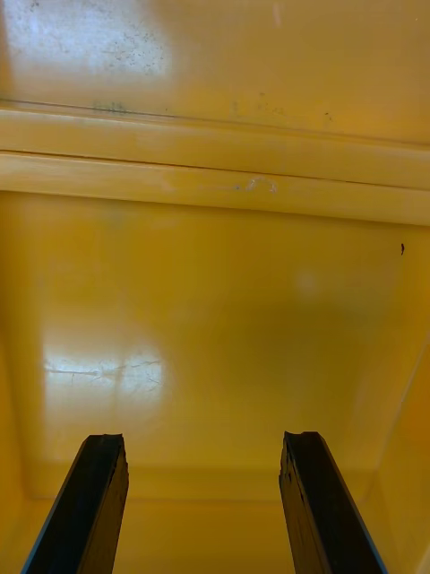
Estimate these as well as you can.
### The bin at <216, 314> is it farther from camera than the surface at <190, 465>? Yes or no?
No.

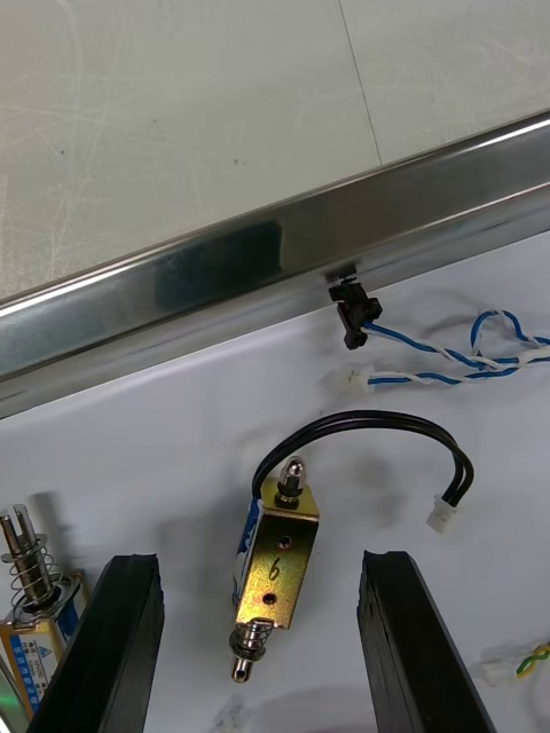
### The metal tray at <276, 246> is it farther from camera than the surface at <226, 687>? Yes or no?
No.

